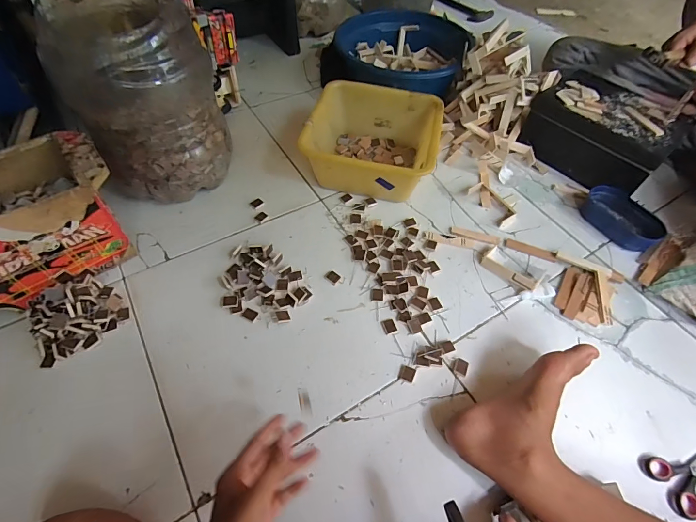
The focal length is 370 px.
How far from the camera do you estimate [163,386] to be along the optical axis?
21.79 inches

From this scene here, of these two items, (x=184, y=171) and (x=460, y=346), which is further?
(x=184, y=171)

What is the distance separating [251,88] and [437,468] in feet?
3.296

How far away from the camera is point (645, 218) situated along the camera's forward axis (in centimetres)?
72.0

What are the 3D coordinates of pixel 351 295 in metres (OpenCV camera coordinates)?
(0.007, 0.061, 0.653)

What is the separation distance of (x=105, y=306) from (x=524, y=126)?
93.5 centimetres

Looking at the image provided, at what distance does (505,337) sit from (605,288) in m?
0.219

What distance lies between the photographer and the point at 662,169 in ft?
2.782

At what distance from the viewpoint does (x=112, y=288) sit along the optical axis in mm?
638

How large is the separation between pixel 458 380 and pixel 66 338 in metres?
0.605

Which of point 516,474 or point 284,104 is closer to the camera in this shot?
point 516,474

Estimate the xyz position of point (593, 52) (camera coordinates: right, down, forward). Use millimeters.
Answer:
(630, -534, 917)

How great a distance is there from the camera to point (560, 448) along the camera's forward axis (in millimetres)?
526

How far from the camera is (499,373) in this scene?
0.582 metres

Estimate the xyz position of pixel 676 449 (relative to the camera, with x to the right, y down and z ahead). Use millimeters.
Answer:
(474, 271, 524)

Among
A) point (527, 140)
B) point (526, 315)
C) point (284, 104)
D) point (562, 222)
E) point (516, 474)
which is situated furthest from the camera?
point (284, 104)

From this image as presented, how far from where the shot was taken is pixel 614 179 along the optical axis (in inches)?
29.88

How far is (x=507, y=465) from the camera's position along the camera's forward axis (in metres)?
0.451

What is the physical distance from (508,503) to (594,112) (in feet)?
2.465

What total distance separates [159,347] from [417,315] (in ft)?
1.369

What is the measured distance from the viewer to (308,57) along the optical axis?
111.7cm

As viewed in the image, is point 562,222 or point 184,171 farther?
point 562,222

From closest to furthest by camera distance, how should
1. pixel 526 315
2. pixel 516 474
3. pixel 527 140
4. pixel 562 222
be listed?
pixel 516 474 < pixel 526 315 < pixel 562 222 < pixel 527 140
